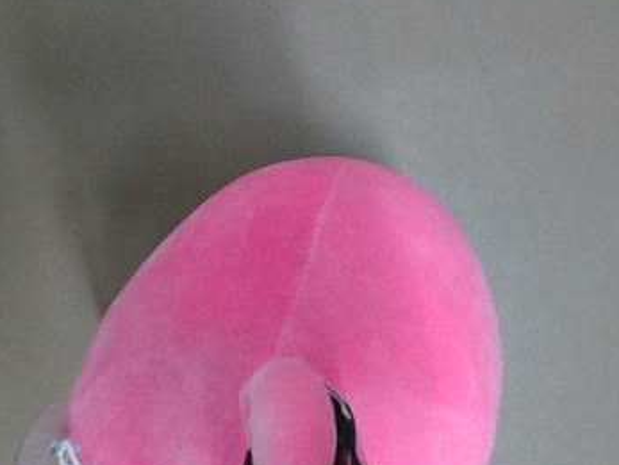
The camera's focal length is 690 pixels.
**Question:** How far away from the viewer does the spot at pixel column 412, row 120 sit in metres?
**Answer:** 0.357 m

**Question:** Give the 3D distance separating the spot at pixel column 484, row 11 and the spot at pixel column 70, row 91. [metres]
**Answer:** 0.217 m

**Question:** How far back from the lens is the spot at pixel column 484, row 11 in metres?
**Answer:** 0.354 m

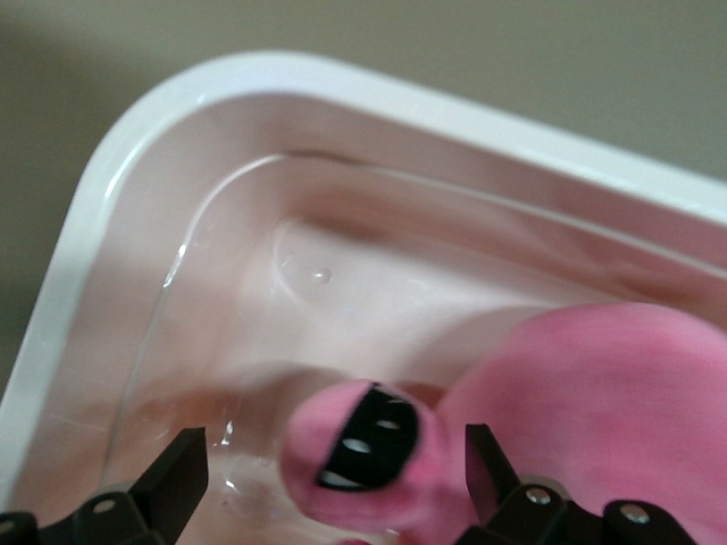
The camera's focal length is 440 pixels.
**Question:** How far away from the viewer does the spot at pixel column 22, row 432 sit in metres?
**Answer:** 0.124 m

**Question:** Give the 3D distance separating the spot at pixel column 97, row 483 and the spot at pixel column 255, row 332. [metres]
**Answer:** 0.113 m

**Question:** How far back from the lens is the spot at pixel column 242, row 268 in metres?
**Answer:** 0.225 m

